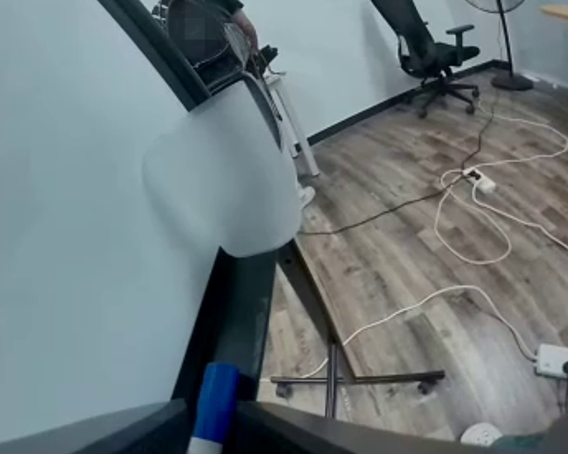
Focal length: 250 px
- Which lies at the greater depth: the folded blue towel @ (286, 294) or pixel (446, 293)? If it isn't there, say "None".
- None
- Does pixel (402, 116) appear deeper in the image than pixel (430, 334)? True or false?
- true
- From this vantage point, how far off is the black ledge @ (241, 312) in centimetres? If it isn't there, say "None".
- The range from the camera to the black ledge @ (241, 312) is 15 centimetres.
